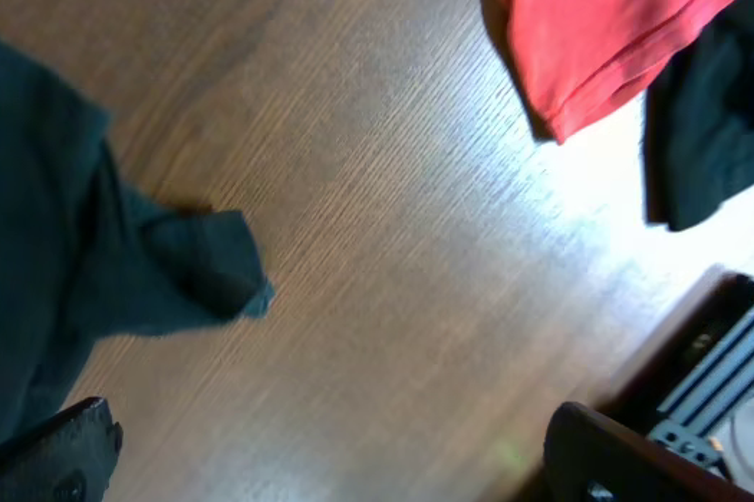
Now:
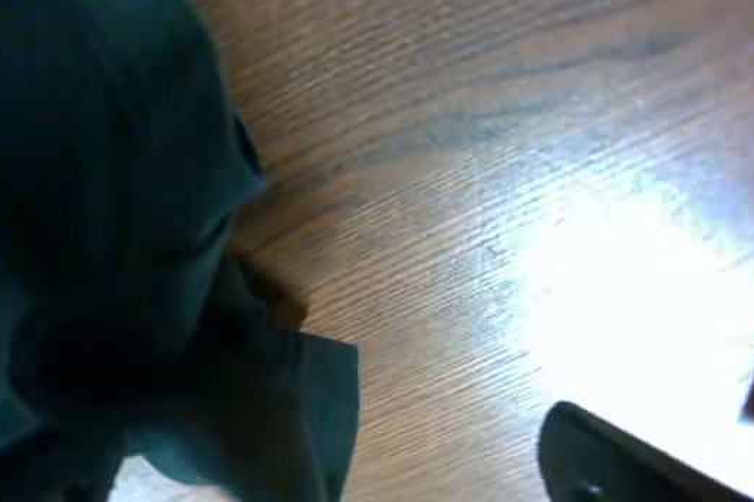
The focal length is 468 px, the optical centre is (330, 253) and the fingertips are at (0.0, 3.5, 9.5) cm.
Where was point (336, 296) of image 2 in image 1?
[223, 193]
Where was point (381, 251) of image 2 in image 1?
[231, 152]
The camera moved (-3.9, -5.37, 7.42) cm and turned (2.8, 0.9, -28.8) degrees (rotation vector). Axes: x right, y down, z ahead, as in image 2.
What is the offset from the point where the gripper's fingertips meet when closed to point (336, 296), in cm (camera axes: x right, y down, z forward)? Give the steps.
In image 1: (223, 193)
Lens distortion: small
Without the rotation = (223, 193) rotated by (-2.8, -0.9, 28.8) degrees = (253, 169)
Parallax in y = 169 − 296 = -127 px
Pixels from centre = 169 − 253 = -84 px
Depth = (focal length × move down − pixels from centre × move ahead) ÷ parallax = (468 × (-5.37) − (-84) × 7.42) ÷ (-127) = (-2513.16 − (-623.28)) ÷ (-127) = -1889.88 ÷ (-127) = 14.9 cm
Right of the camera = (x − centre x) × depth ÷ focal length = (336 − 330) × 14.9 ÷ 468 = 0.2 cm
Down from the camera = (y − centre y) × depth ÷ focal length = (296 − 253) × 14.9 ÷ 468 = 1.4 cm
From the fingertips = (right, down, depth) − fingertips = (0.2, 1.4, 14.9) − (0.0, 3.5, 9.5) = (0.2, -2.1, 5.4) cm
Would closing now pinch that exact spot? no
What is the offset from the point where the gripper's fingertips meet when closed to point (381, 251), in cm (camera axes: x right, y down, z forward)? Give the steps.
In image 1: (231, 152)
Lens distortion: small
Without the rotation = (231, 152) rotated by (-2.8, -0.9, 28.8) degrees = (280, 138)
Parallax in y = 138 − 251 = -113 px
Pixels from centre = 138 − 253 = -115 px
Depth = (focal length × move down − pixels from centre × move ahead) ÷ parallax = (468 × (-5.37) − (-115) × 7.42) ÷ (-113) = (-2513.16 − (-853.3)) ÷ (-113) = -1659.86 ÷ (-113) = 14.7 cm
Right of the camera = (x − centre x) × depth ÷ focal length = (381 − 330) × 14.7 ÷ 468 = 1.6 cm
Down from the camera = (y − centre y) × depth ÷ focal length = (251 − 253) × 14.7 ÷ 468 = -0.1 cm
From the fingertips = (right, down, depth) − fingertips = (1.6, -0.1, 14.7) − (0.0, 3.5, 9.5) = (1.6, -3.6, 5.2) cm
Would closing now pinch that exact spot? no
